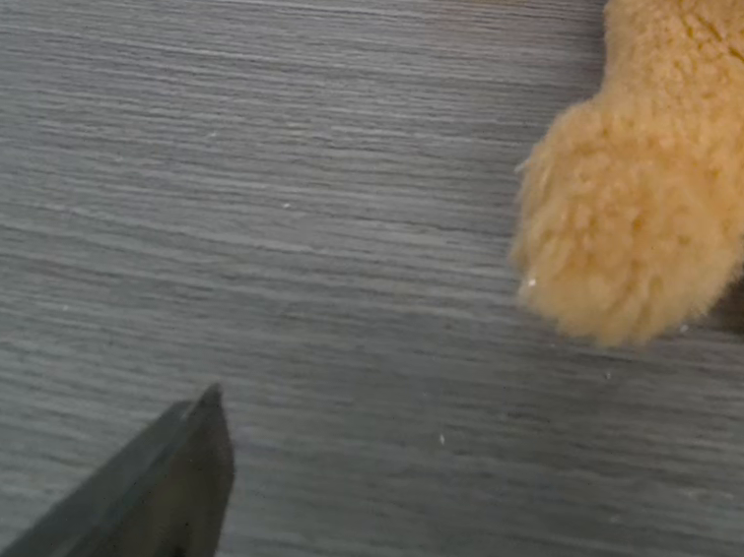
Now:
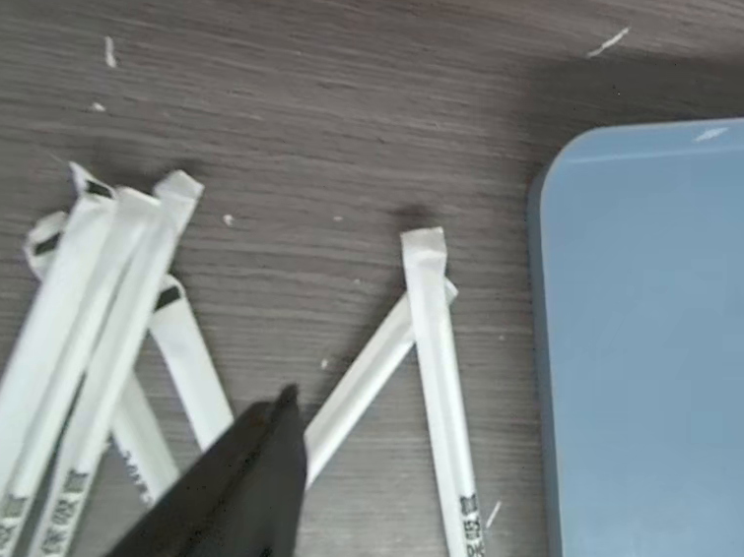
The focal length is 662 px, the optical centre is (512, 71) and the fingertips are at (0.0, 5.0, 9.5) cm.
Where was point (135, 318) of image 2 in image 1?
out of view
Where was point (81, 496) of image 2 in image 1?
out of view
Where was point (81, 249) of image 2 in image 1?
out of view
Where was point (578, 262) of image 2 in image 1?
out of view
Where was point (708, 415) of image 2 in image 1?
out of view
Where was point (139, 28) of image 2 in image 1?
[598, 555]
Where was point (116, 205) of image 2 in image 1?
out of view
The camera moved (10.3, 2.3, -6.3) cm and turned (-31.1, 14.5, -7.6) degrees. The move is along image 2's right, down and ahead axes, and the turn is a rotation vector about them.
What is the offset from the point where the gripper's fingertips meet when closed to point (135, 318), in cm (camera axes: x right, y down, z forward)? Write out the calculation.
In image 1: out of view, so can't triangulate
Depth by eye ≈ 21.1 cm
Right of the camera ≈ -12.1 cm
Down from the camera ≈ 7.4 cm
From the fingertips = (right, down, depth) - fingertips = (-12.1, 7.4, 21.1) - (0.0, 5.0, 9.5) = (-12.1, 2.4, 11.6) cm
Between the fingers? no
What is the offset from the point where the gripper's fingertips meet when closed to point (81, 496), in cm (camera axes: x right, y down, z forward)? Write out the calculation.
In image 1: out of view, so can't triangulate
Depth by eye ≈ 20.0 cm
Right of the camera ≈ -13.1 cm
Down from the camera ≈ 12.1 cm
From the fingertips = (right, down, depth) - fingertips = (-13.1, 12.1, 20.0) - (0.0, 5.0, 9.5) = (-13.1, 7.1, 10.5) cm
Between the fingers? no
